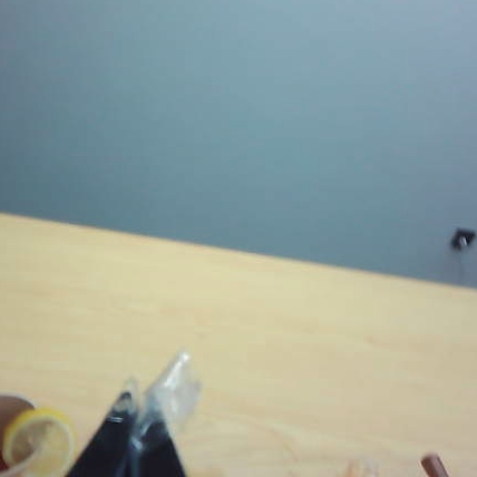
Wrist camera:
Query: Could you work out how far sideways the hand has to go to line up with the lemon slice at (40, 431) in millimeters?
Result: Left: 99 millimeters.
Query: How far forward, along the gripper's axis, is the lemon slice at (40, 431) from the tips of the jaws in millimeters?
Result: Approx. 182 millimeters.
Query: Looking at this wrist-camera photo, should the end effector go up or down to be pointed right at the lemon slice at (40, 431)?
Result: Down.
